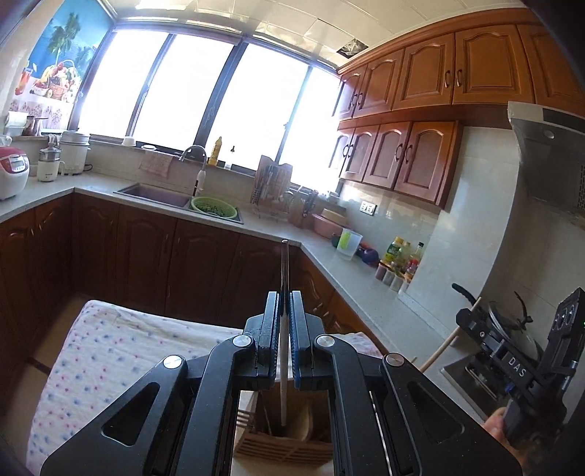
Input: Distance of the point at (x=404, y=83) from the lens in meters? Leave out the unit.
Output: 0.86
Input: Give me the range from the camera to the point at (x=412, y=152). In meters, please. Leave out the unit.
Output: 0.94
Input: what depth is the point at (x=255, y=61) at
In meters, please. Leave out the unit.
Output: 1.50
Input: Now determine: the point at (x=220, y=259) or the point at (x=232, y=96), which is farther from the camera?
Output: point at (x=232, y=96)
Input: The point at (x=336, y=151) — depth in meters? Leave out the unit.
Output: 1.70
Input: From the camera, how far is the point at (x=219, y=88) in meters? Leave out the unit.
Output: 1.50
